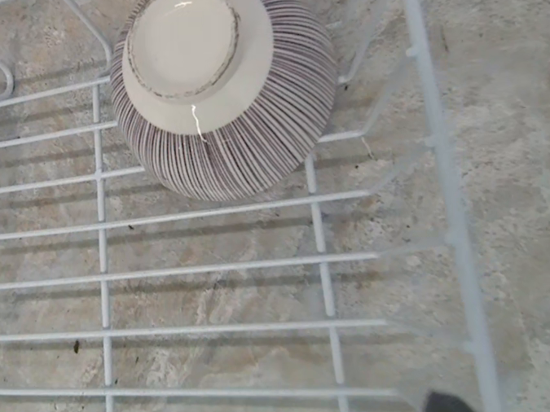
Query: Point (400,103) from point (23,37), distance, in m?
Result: It's about 0.240 meters.
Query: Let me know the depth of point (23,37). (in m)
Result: Roughly 0.333 meters from the viewpoint.
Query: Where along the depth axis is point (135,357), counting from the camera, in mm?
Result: Approximately 300 millimeters.
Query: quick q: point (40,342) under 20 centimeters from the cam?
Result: No.
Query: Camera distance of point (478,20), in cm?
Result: It's about 27.9 centimeters away.
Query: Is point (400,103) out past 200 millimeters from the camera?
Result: Yes.
